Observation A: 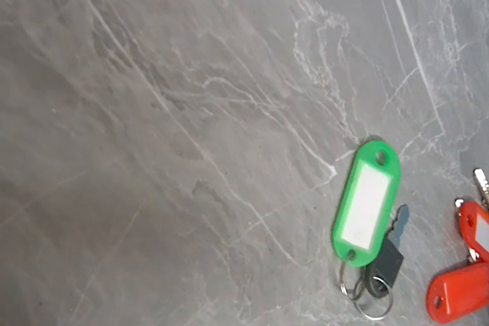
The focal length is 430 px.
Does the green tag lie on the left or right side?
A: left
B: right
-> B
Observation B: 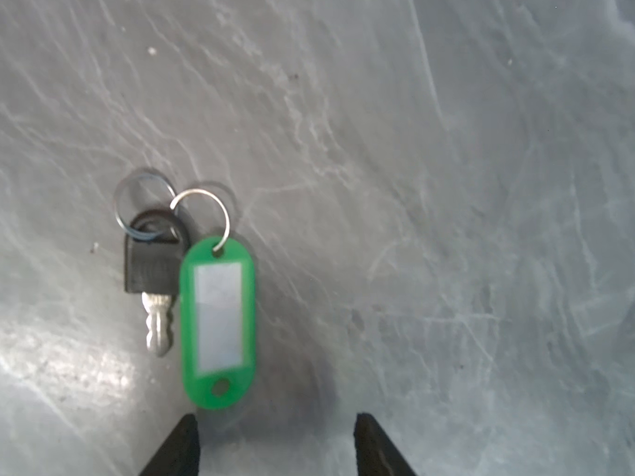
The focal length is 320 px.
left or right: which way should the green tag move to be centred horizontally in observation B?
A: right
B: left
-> A
